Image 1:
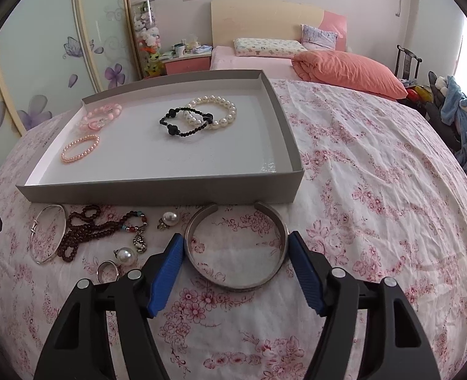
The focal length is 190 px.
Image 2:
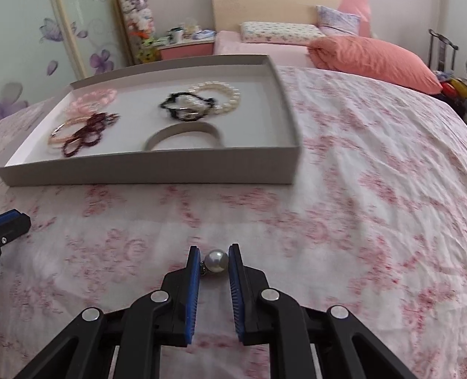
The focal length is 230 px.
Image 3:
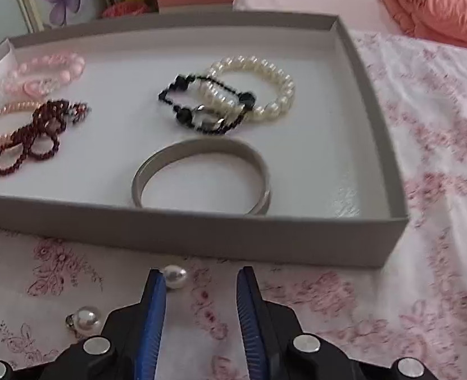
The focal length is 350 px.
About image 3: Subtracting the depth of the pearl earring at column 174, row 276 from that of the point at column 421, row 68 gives 12 centimetres.
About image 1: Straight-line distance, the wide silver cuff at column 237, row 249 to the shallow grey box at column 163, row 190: 6 centimetres.
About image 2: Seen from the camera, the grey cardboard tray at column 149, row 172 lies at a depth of 15 centimetres.
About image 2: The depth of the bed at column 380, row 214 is 14 centimetres.
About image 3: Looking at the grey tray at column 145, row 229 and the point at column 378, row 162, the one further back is the point at column 378, row 162.
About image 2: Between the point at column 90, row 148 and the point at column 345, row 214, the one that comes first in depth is the point at column 345, row 214.
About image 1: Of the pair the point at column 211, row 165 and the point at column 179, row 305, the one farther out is the point at column 211, row 165.
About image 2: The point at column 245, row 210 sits 15 centimetres from the camera.
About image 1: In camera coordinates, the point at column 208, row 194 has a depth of 13 centimetres.
